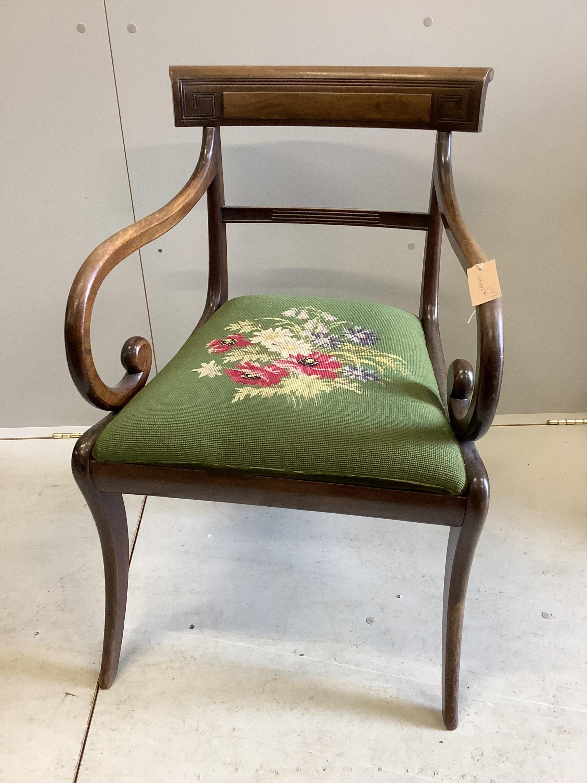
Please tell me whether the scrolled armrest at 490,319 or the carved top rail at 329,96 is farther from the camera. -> The carved top rail
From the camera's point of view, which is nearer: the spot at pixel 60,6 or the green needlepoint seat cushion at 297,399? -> The green needlepoint seat cushion at 297,399
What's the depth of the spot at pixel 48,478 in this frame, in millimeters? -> 1600 mm
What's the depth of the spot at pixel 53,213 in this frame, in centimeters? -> 152.0 cm
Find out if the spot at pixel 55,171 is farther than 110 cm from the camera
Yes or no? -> Yes
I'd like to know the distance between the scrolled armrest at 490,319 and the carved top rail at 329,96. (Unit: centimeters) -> 53.1 cm
